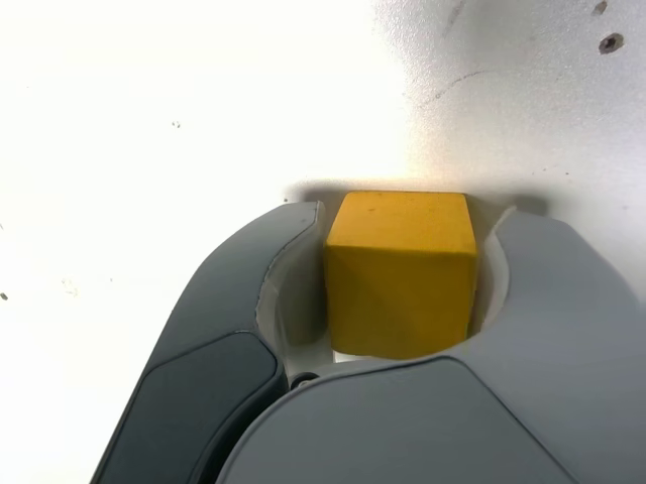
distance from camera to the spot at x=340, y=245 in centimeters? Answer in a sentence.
The spot at x=340, y=245 appears at a camera distance of 10.8 centimeters.
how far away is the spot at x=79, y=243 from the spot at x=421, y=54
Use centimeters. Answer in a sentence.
The Euclidean distance from the spot at x=421, y=54 to the spot at x=79, y=243 measures 16.9 centimeters.
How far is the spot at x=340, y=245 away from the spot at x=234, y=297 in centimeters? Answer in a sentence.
The estimated distance from the spot at x=234, y=297 to the spot at x=340, y=245 is 3.6 centimeters.
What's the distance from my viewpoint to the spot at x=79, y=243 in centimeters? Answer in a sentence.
In this image, the depth of the spot at x=79, y=243 is roughly 18.5 centimeters.
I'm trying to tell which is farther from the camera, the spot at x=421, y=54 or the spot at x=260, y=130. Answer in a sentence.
In terms of distance to the camera, between the spot at x=421, y=54 and the spot at x=260, y=130 the larger belongs to the spot at x=260, y=130.
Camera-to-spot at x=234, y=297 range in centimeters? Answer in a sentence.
Judging by eye, the spot at x=234, y=297 is 8.3 centimeters from the camera.
